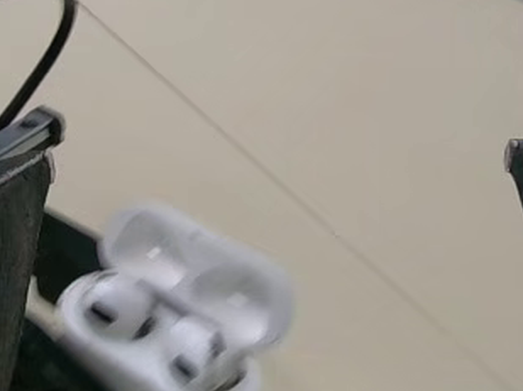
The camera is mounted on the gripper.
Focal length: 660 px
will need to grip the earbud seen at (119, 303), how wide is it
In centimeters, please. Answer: 2.0 centimeters
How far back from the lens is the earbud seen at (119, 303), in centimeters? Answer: 17.9 centimeters
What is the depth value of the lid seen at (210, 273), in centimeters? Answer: 18.7 centimeters
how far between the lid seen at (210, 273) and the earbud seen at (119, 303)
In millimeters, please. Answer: 27 millimeters
